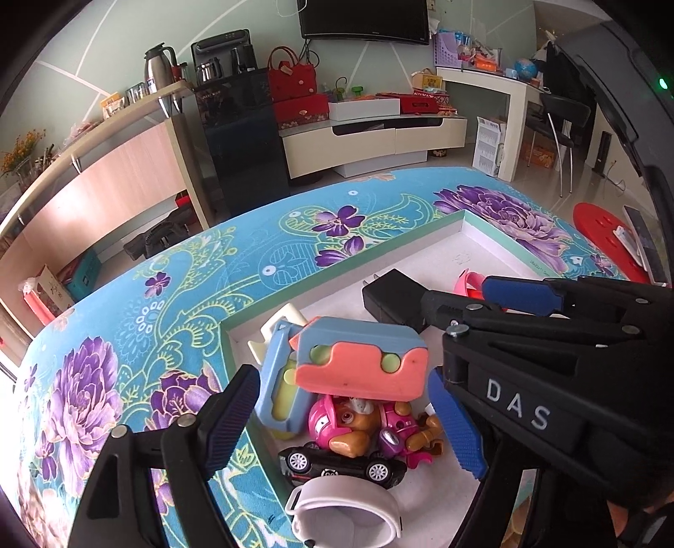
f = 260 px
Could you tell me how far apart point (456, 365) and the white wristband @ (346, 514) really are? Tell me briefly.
Around 13.1 cm.
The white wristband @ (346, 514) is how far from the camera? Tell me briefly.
Roughly 12.0 cm from the viewpoint.
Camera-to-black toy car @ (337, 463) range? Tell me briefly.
Around 11.9 cm.
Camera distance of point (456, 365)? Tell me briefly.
Around 6.7 cm.
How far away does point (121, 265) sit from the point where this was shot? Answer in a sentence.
Point (121, 265) sits about 107.6 cm away.
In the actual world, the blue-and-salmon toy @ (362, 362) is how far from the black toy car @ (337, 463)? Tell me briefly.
Estimated: 6.0 cm.
